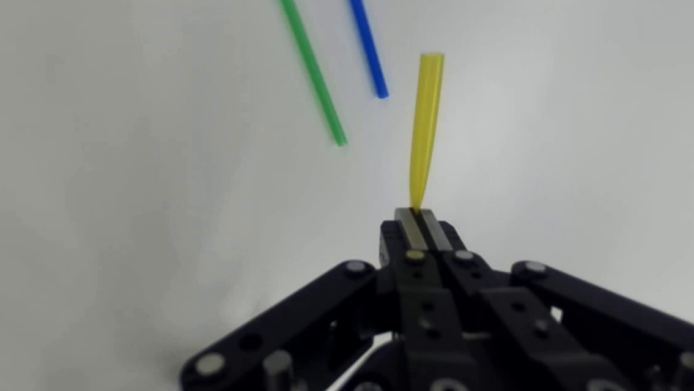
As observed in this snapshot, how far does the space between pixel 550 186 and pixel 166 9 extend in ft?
1.217

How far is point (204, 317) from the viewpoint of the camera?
13.88 inches

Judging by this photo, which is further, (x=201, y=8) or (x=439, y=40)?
(x=439, y=40)

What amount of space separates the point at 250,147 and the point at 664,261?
52.3 centimetres

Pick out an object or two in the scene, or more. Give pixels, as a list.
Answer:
- yellow straw (428, 103)

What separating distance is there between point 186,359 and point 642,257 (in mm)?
517

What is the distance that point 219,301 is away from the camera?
0.352m

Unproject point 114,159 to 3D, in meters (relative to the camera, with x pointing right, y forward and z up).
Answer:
(-0.161, 0.283, 0.025)

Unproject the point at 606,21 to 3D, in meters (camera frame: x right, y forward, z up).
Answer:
(0.224, 0.367, 0.151)

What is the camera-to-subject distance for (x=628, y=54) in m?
0.389

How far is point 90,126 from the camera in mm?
271

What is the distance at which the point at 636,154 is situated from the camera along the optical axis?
1.454 feet

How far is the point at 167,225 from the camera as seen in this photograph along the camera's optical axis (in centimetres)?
31.3

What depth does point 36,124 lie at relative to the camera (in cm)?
26.1

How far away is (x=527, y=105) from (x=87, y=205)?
364mm

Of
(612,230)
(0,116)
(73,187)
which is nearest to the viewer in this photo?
(0,116)

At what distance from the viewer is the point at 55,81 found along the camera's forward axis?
0.255m

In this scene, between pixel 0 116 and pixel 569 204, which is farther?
pixel 569 204
